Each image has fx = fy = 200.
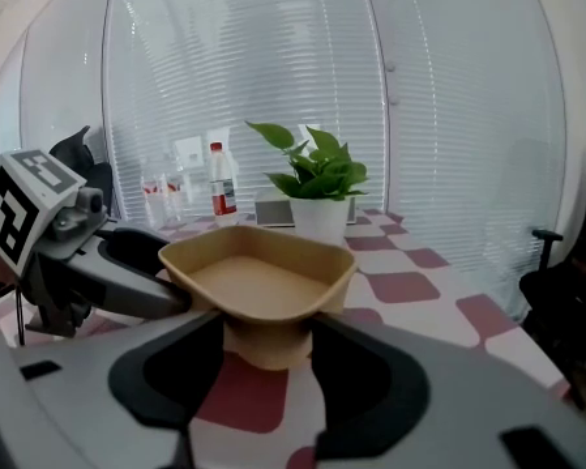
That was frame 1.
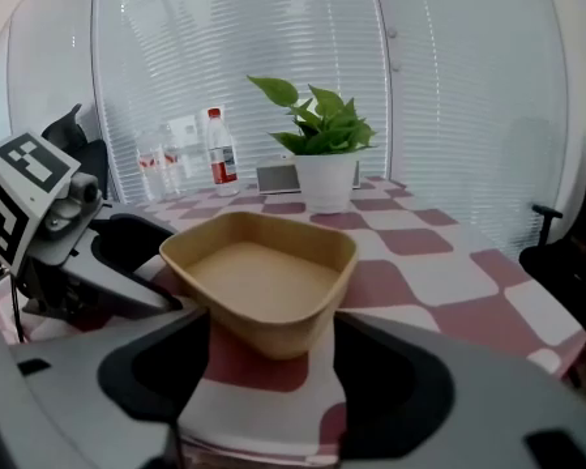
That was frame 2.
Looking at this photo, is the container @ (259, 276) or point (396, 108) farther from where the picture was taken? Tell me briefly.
point (396, 108)

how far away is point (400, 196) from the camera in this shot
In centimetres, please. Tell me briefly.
Somewhere near 38.2 centimeters.

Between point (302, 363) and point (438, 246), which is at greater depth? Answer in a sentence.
Point (438, 246) is the farther one.

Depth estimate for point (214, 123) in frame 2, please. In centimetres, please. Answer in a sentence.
I'd estimate 41.8 centimeters.

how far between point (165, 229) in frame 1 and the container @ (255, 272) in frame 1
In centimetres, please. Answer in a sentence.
They're about 49.4 centimeters apart.

